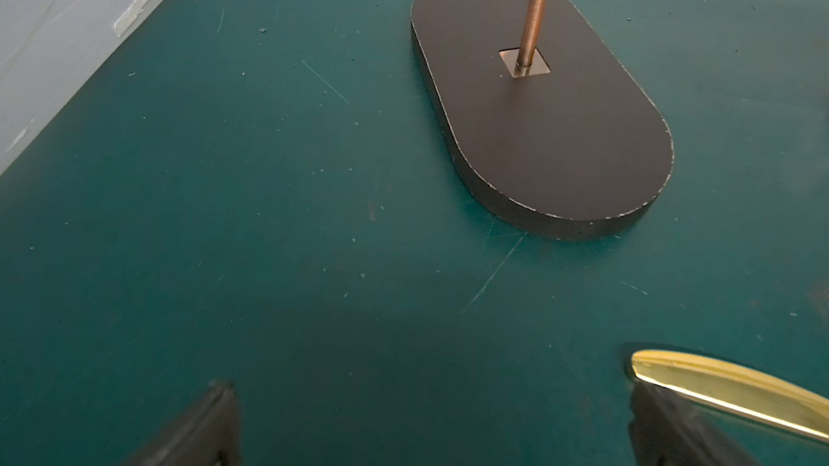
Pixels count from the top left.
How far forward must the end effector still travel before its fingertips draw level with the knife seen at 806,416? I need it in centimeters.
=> About 3.7 centimeters.
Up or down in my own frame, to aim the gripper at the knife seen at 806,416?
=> Down.
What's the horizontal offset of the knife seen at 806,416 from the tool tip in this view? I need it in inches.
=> 5.5 inches to the right.
